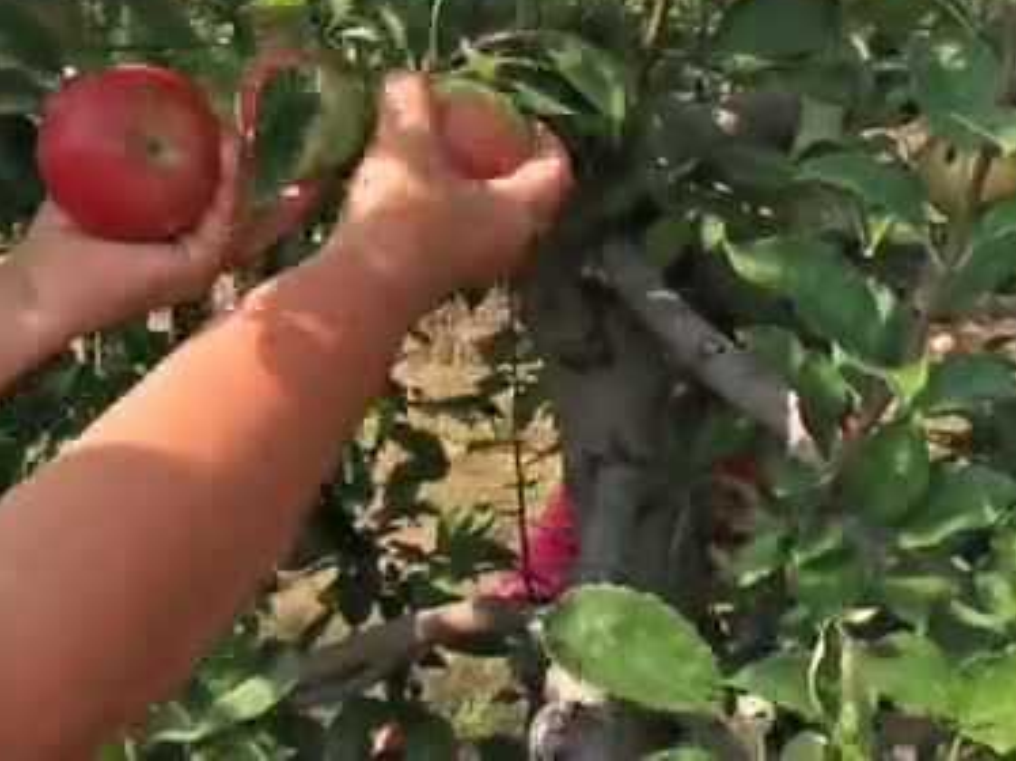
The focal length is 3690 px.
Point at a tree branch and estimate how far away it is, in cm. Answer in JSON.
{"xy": [403, 645], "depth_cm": 199.3}
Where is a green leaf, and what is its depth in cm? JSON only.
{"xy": [634, 648], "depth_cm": 152.1}
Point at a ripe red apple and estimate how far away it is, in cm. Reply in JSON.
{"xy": [131, 150], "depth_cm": 160.8}
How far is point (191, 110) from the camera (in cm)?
166.4
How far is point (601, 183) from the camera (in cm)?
178.4
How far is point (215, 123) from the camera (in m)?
1.67
